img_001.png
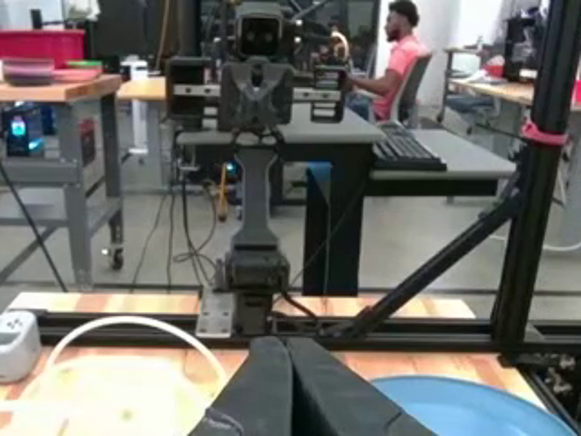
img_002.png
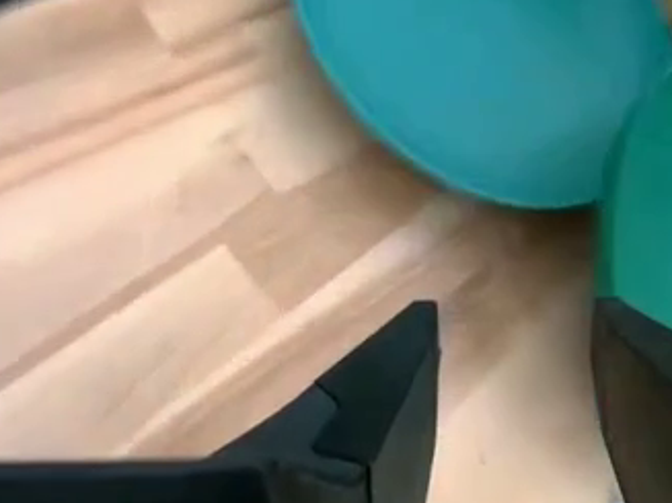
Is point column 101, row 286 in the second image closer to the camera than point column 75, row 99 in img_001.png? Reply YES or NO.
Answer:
YES
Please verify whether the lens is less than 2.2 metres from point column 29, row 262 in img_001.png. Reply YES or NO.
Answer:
NO
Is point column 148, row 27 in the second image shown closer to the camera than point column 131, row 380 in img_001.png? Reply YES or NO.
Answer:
YES
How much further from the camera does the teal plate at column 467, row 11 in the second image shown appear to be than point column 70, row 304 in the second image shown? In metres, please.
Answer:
about 0.10 metres
